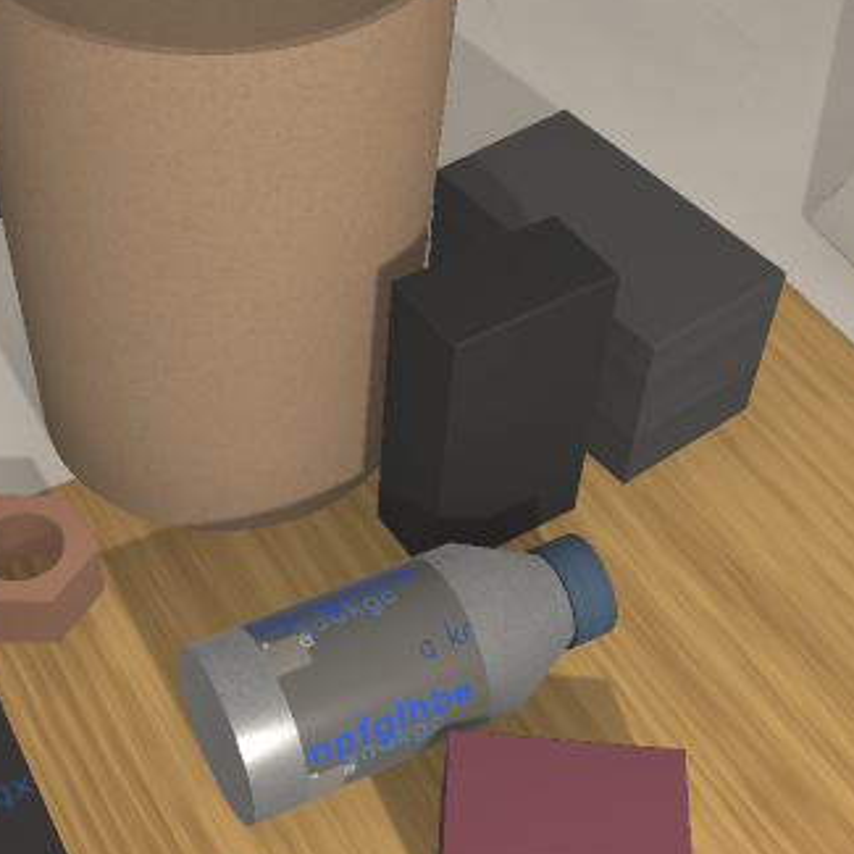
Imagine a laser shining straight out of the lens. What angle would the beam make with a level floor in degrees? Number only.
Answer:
47
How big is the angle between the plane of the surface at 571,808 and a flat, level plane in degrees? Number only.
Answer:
0
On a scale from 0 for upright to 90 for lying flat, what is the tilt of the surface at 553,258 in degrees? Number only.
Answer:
90
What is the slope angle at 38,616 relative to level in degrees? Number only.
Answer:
90
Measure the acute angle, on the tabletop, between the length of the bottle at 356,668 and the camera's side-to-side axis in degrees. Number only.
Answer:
29
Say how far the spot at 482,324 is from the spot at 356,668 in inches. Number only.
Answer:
3.7
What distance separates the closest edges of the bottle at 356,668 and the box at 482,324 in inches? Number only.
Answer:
0.4
